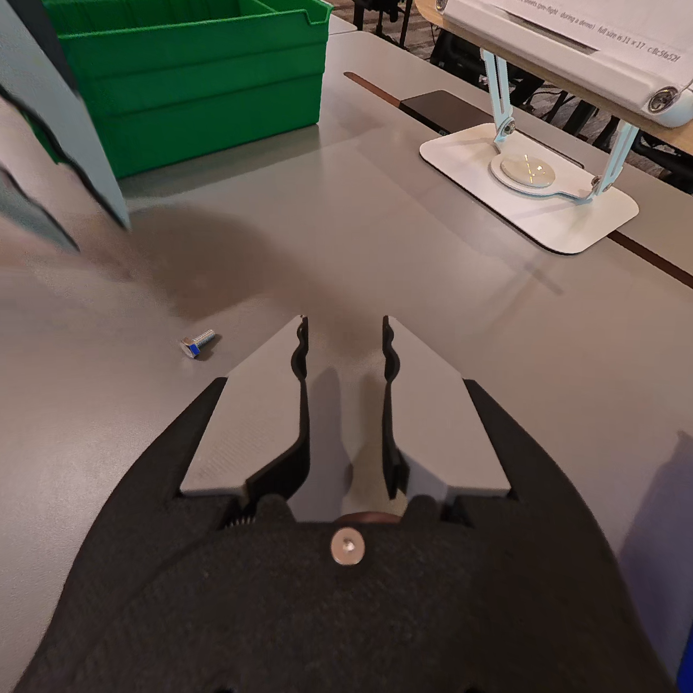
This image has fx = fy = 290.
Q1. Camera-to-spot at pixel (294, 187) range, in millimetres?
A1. 307

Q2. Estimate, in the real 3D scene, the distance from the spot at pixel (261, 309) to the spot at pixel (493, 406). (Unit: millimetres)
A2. 184

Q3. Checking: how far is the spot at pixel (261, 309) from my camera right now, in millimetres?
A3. 226

